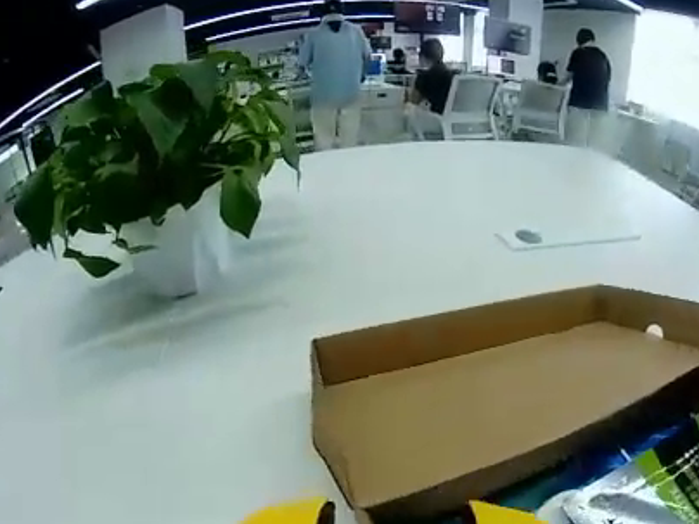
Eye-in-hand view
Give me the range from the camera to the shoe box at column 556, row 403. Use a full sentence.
The camera is separated from the shoe box at column 556, row 403 by 18.0 centimetres.
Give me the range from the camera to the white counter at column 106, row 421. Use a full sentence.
The camera is separated from the white counter at column 106, row 421 by 28.5 centimetres.
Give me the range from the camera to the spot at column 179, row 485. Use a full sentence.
The camera is separated from the spot at column 179, row 485 by 22.7 centimetres.
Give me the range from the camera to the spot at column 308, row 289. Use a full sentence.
The camera is separated from the spot at column 308, row 289 by 42.6 centimetres.
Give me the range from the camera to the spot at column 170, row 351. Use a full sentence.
The camera is separated from the spot at column 170, row 351 by 36.0 centimetres.
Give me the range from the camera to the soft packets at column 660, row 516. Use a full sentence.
The camera is separated from the soft packets at column 660, row 516 by 11.1 centimetres.
